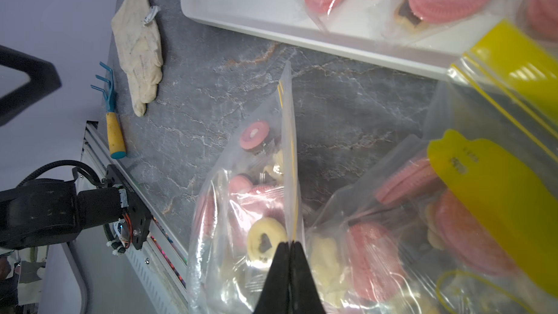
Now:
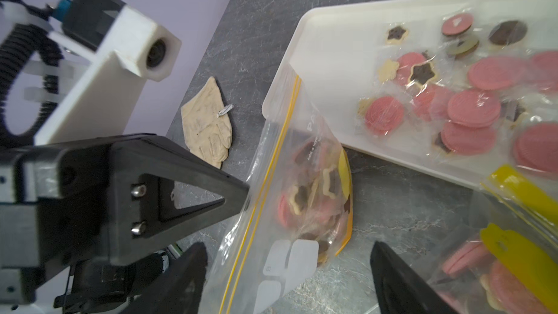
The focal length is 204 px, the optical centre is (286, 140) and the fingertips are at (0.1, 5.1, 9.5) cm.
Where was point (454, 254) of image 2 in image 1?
[393, 178]
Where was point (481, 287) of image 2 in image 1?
[422, 222]
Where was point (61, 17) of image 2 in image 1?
out of view
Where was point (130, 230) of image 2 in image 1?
out of view
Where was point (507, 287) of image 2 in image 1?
[454, 224]
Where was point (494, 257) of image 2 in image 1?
[442, 184]
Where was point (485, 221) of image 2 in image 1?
[444, 127]
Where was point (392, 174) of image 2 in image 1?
[337, 73]
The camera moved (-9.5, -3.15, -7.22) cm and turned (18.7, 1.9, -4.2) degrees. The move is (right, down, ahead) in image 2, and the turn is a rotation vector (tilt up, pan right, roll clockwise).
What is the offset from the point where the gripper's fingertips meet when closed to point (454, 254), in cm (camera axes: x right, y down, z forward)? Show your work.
Same point in image 1: (393, 178)
Lens distortion: small
Without the rotation = (393, 178) rotated by (-18.7, -1.9, 4.2) degrees = (392, 262)
Disparity in x = 392 - 454 = -62 px
Pixels from centre = 392 - 286 = 106 px
Depth = (focal length * move right - pixels from centre * move ahead) / disparity = (204 * (-9.5) - 106 * (-7.22)) / (-62) = (-1938 - (-765.32)) / (-62) = -1172.68 / (-62) = 18.9 cm
Right of the camera ≈ 15.6 cm
Down from the camera ≈ 10.0 cm
From the fingertips = (right, down, depth) - fingertips = (15.6, 10.0, 18.9) - (0.1, 5.1, 9.5) = (15.5, 4.9, 9.4) cm
If I closed now, would that point be between the fingertips? no
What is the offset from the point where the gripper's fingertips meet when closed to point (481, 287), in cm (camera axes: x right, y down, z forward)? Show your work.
Same point in image 1: (422, 222)
Lens distortion: small
Without the rotation = (422, 222) rotated by (-18.7, -1.9, 4.2) degrees = (432, 324)
Disparity in x = 432 - 481 = -49 px
Pixels from centre = 432 - 286 = 146 px
Depth = (focal length * move right - pixels from centre * move ahead) / disparity = (204 * (-9.5) - 146 * (-7.22)) / (-49) = (-1938 - (-1054.12)) / (-49) = -883.88 / (-49) = 18.0 cm
Right of the camera ≈ 17.3 cm
Down from the camera ≈ 12.3 cm
From the fingertips = (right, down, depth) - fingertips = (17.3, 12.3, 18.0) - (0.1, 5.1, 9.5) = (17.2, 7.2, 8.5) cm
If I closed now, would that point be between the fingertips? no
